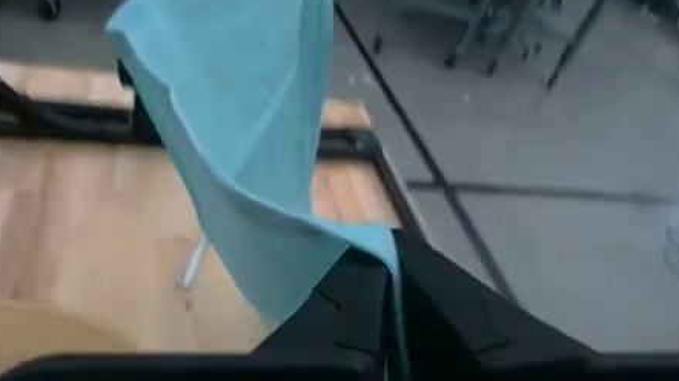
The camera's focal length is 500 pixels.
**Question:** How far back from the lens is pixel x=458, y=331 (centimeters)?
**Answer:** 6.4 centimeters.

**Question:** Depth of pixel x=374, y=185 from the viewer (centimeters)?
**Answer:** 82.4 centimeters.

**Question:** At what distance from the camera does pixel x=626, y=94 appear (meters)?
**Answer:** 4.134 meters.

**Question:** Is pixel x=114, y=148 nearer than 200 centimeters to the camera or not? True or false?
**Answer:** True.

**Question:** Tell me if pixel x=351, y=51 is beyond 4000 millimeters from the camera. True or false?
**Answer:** False.

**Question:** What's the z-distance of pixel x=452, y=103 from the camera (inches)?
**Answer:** 119.7 inches.

